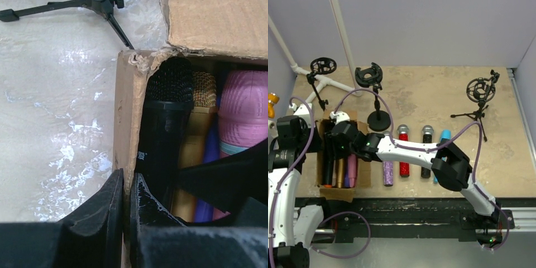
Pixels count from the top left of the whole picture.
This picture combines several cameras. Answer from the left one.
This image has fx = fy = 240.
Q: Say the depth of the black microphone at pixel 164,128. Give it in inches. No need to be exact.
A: 7 inches
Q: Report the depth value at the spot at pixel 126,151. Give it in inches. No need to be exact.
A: 5 inches
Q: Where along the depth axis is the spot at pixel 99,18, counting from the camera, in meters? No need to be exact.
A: 0.32 meters
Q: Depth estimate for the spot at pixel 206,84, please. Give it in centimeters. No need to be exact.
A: 20 centimeters
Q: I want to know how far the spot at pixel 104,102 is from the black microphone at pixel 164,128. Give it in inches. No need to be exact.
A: 6 inches
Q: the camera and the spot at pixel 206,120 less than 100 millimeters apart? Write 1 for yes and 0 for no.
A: 0
